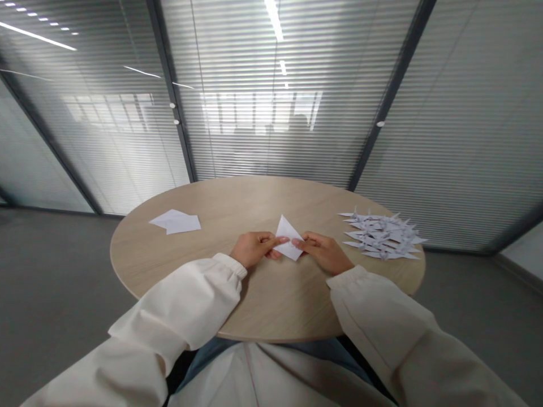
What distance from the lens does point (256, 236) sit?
1.107 ft

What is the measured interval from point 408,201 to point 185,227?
132.3 centimetres

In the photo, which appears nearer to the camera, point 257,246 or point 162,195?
point 257,246

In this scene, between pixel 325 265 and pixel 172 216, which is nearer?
pixel 325 265

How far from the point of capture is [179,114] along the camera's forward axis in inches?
39.84

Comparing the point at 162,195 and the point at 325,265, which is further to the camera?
the point at 162,195

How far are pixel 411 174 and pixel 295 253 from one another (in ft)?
3.718

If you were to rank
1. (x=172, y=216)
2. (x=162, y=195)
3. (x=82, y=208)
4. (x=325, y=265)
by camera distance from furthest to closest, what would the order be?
(x=82, y=208), (x=162, y=195), (x=172, y=216), (x=325, y=265)

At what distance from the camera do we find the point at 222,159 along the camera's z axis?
1.904 metres

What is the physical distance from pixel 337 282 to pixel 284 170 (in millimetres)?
1624

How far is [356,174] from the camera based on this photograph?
1184 millimetres

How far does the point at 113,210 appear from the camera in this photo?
1735mm

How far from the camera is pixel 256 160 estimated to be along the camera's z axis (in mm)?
1956

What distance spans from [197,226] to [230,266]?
0.252m

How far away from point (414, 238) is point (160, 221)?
665mm

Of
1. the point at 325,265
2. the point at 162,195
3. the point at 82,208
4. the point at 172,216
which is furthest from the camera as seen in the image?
the point at 82,208

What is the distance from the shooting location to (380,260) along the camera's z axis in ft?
1.359

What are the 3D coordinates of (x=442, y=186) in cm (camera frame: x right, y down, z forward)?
(99.1, -13.3, 116.1)

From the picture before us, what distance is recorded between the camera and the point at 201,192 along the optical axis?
0.715 meters

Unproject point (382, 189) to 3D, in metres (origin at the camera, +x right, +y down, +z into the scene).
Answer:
(0.678, -0.117, 1.188)

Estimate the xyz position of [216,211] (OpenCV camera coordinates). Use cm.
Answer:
(-18.3, 3.4, 58.6)

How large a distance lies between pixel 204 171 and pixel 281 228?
1102 millimetres

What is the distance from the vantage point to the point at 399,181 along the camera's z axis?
1.148 meters
